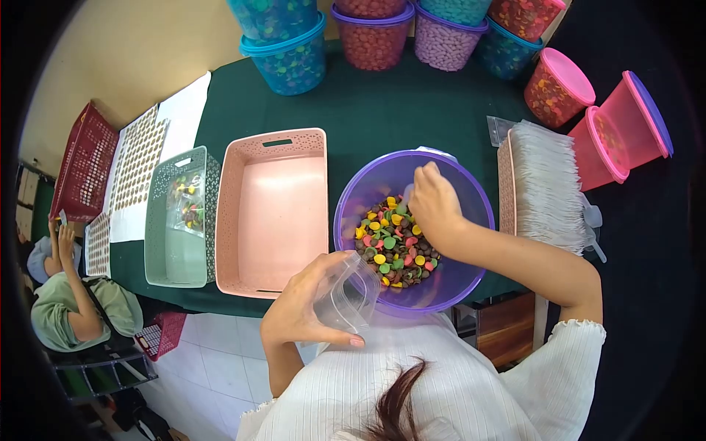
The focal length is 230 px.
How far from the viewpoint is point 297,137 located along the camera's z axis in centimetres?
43.6

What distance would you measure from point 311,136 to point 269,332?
1.202 ft

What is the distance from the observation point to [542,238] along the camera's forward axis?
1.073 ft

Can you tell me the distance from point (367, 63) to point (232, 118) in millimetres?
402

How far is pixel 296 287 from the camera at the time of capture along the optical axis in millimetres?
215

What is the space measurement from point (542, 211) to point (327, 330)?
0.433 meters

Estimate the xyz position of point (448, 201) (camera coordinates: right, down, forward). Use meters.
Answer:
(0.099, -0.013, 0.236)

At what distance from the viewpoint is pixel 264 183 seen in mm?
476

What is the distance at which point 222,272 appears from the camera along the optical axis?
1.234 feet

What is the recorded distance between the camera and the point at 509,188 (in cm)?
40.2

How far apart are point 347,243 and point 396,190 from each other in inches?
5.78

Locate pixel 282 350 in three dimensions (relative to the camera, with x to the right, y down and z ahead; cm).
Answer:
(-9.1, 16.4, 22.3)

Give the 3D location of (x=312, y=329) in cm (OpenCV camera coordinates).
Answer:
(-4.7, 11.9, 20.6)

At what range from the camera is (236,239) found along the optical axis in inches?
17.37

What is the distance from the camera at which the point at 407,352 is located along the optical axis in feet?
0.716

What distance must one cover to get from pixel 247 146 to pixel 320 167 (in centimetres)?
17.5

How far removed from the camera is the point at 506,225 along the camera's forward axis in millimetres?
404

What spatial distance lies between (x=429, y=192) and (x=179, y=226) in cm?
57.3
